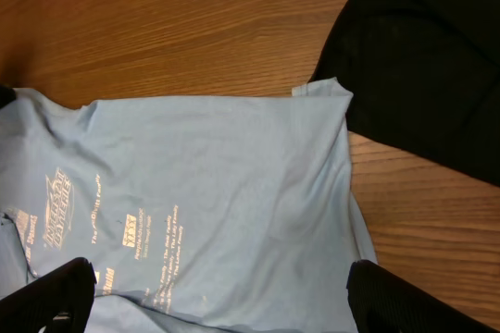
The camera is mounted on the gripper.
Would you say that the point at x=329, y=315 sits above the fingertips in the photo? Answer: No
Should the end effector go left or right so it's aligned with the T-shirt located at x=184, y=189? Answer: left
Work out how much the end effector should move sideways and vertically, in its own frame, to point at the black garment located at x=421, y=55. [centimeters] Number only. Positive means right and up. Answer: [17, 5]
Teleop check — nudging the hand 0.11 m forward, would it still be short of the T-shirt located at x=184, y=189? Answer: Yes
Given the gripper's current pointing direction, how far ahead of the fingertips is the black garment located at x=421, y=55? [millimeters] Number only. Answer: 203
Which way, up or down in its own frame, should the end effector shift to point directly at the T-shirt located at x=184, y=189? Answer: down
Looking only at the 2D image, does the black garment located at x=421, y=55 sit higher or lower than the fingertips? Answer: Higher
